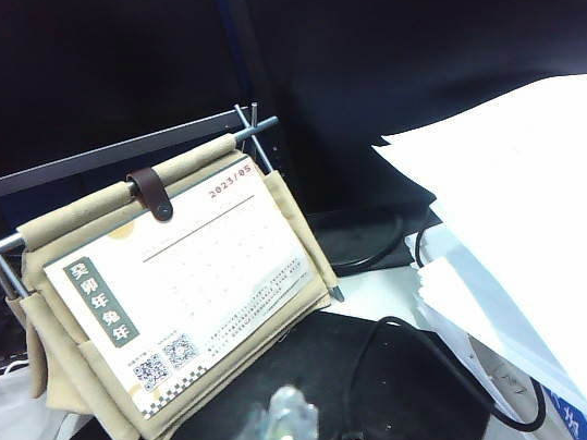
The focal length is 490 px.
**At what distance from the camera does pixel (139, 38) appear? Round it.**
about 43 centimetres

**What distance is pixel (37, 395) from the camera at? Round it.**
about 35 centimetres

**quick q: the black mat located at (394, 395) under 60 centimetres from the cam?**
yes

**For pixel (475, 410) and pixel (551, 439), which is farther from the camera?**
pixel (475, 410)

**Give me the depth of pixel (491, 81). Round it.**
about 40 centimetres

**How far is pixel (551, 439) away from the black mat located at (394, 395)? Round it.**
about 10 centimetres

